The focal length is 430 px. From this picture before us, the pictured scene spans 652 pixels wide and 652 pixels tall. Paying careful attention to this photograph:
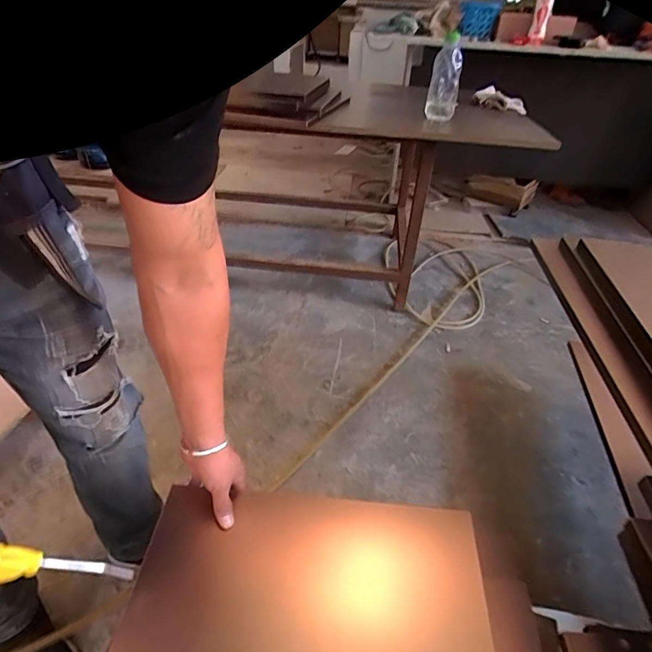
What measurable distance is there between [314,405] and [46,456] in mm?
670

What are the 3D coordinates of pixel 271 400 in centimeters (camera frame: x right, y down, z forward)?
(-15.7, 21.4, 123.1)

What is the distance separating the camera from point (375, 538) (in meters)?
0.788

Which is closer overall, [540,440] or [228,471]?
[228,471]

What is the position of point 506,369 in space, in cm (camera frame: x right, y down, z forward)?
(57.0, 13.8, 135.3)

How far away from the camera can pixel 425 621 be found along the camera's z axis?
67.8 centimetres

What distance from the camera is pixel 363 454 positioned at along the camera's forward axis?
1.111 meters

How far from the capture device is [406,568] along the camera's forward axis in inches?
28.88

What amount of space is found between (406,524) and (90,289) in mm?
630

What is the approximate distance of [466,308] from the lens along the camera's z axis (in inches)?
63.16

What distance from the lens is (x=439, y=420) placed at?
1.176 meters

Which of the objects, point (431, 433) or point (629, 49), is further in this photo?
point (629, 49)

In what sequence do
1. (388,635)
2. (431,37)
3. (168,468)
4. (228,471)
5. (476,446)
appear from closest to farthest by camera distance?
(228,471), (388,635), (168,468), (476,446), (431,37)

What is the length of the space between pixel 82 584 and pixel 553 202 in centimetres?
242.8

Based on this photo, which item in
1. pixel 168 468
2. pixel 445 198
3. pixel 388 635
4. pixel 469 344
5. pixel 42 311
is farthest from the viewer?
pixel 445 198

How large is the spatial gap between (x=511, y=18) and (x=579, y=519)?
5.569ft

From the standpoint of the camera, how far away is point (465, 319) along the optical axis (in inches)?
61.25

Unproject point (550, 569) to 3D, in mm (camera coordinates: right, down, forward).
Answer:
(476, 518, 911)

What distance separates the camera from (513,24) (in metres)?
1.584

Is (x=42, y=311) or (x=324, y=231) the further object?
(x=324, y=231)

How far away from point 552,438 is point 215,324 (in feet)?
3.533

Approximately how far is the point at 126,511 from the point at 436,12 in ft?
6.447

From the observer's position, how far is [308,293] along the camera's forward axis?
5.385 ft
